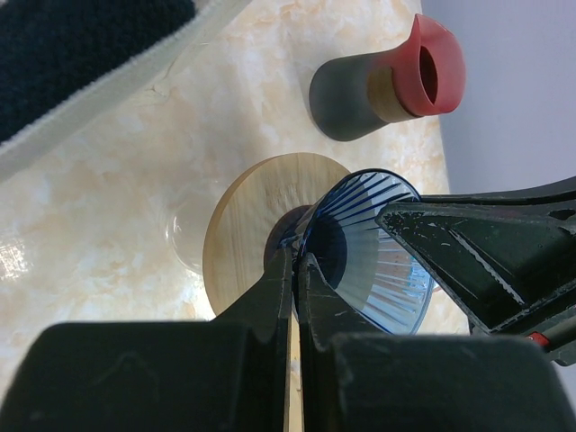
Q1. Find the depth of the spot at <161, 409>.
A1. around 3.0 cm

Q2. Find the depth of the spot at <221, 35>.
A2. around 31.7 cm

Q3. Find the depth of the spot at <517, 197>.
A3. around 17.0 cm

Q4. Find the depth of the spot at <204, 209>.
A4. around 31.6 cm

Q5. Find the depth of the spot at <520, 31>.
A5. around 45.1 cm

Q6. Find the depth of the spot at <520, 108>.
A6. around 48.0 cm

